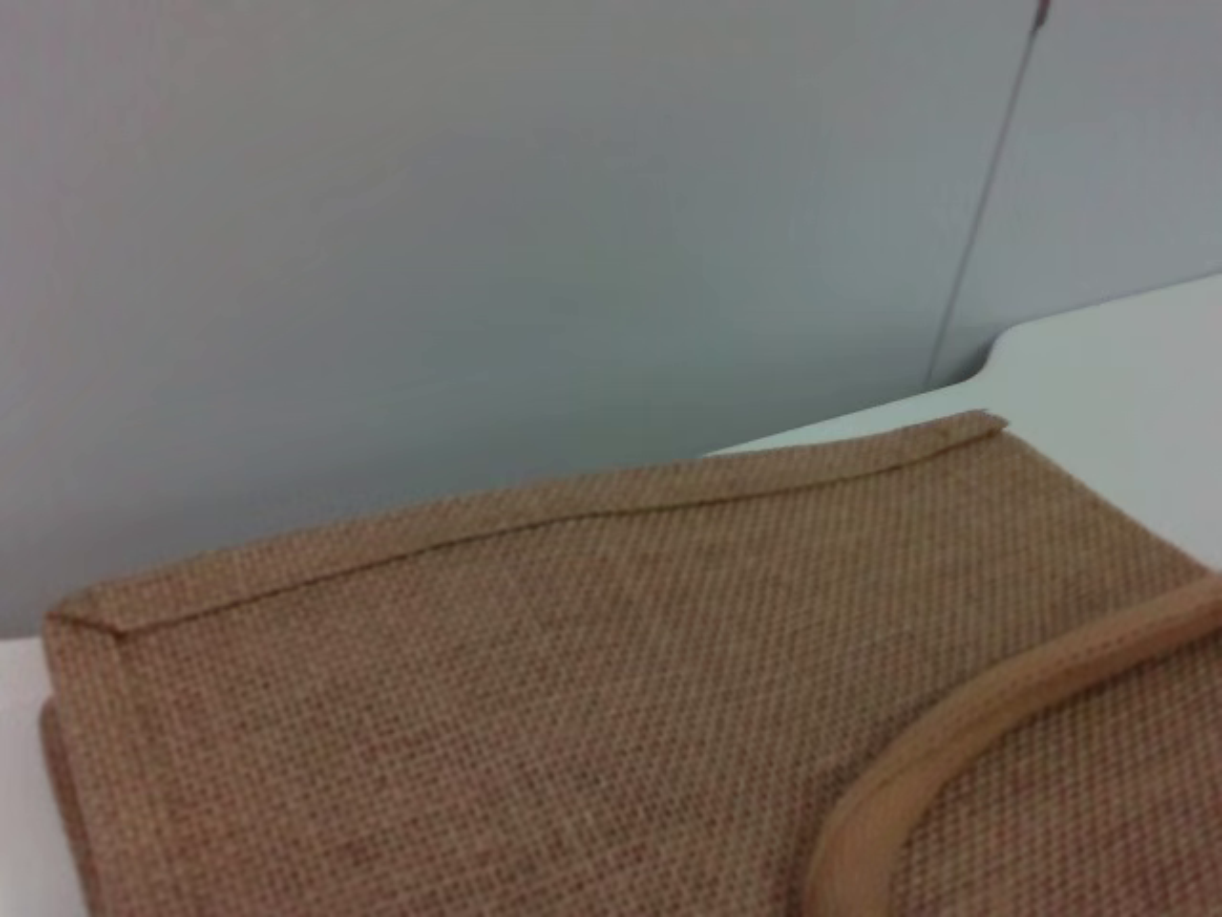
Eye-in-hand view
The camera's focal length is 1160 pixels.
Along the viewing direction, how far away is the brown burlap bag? 0.253 metres
